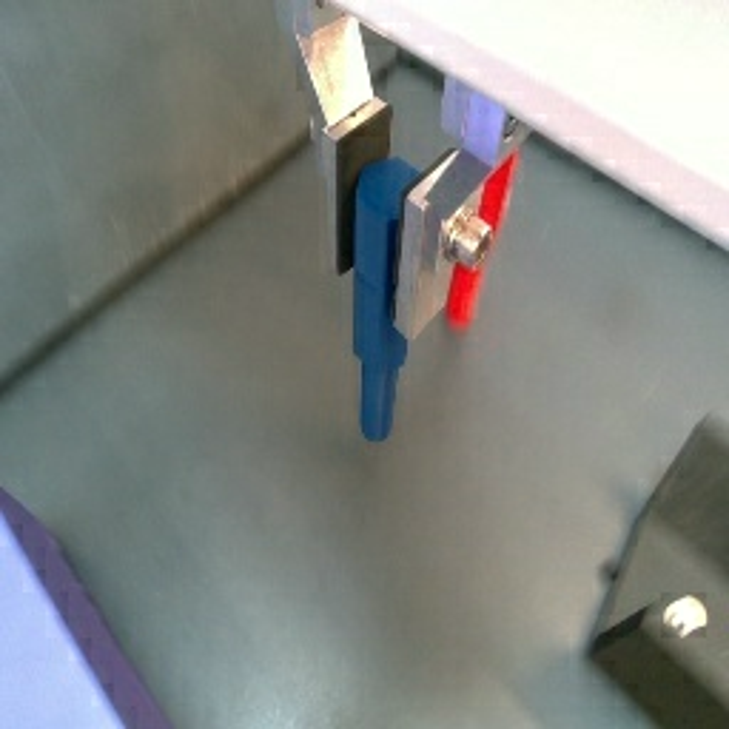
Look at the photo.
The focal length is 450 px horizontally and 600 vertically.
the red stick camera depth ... 237 mm.
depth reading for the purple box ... 128 mm.
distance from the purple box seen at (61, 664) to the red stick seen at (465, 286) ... 205 mm.
